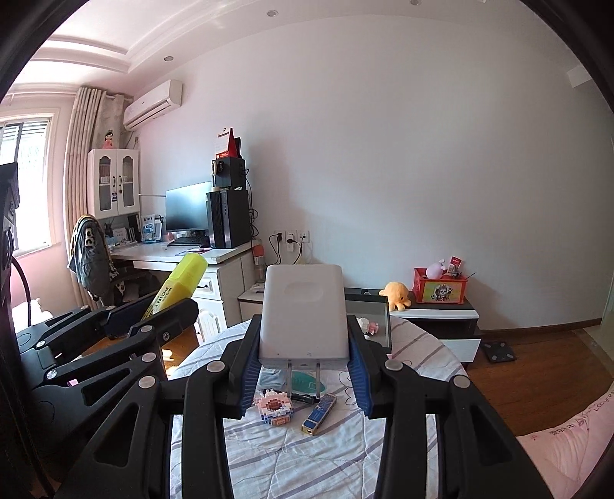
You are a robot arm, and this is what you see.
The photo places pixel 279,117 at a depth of 146.8 centimetres.
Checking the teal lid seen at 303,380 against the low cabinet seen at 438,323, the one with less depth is the teal lid.
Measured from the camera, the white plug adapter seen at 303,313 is 10.2 centimetres away.
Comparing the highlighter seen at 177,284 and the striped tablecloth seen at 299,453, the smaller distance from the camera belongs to the highlighter.
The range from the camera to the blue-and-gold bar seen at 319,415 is 29.0 centimetres.
